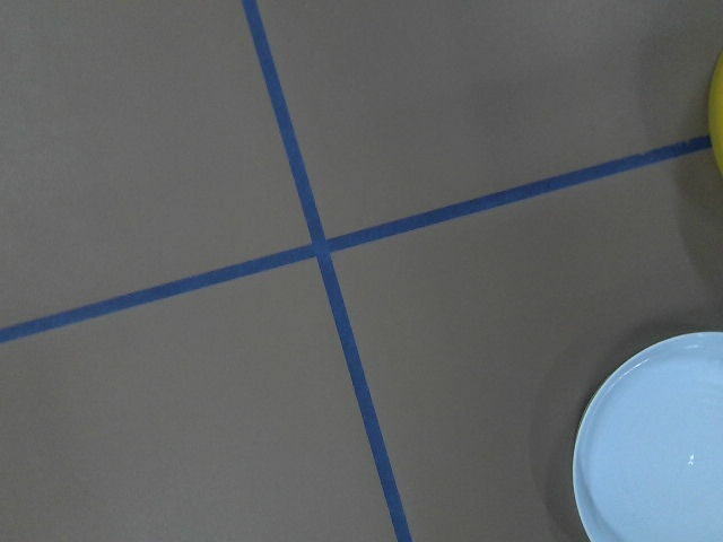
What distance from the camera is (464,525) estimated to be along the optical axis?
37.1cm

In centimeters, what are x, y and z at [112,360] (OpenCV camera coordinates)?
(-18.1, 6.4, 38.0)

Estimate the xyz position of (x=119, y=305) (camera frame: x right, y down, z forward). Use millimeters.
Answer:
(-175, 23, 378)

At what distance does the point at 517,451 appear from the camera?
36.9 centimetres

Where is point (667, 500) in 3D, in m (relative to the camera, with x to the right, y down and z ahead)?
(0.215, 0.161, 0.368)

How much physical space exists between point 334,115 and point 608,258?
0.217 m

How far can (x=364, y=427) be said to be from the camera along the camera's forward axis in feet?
1.220

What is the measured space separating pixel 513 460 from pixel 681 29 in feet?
1.061

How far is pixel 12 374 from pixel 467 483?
13.34 inches

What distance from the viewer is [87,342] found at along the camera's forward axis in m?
0.381

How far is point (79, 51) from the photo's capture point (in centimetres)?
38.0

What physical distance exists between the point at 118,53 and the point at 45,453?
296mm

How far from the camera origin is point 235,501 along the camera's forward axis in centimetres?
37.6

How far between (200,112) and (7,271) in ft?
0.605

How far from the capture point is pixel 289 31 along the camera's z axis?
0.372 metres

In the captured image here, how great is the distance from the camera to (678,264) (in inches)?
14.28

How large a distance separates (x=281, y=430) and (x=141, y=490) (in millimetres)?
112

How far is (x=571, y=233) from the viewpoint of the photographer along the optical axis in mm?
368
